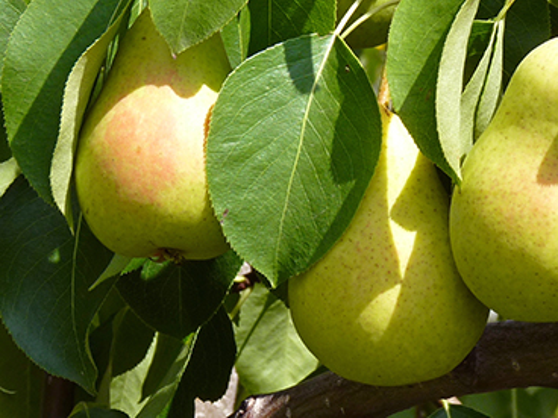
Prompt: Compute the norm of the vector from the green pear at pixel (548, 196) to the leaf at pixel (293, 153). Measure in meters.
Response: 0.087 m

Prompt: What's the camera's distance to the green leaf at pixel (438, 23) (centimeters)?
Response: 55.1 cm

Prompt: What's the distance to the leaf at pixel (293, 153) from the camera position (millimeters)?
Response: 538 mm

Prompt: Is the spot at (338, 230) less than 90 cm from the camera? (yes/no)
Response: yes

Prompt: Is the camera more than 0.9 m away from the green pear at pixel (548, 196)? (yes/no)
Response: no

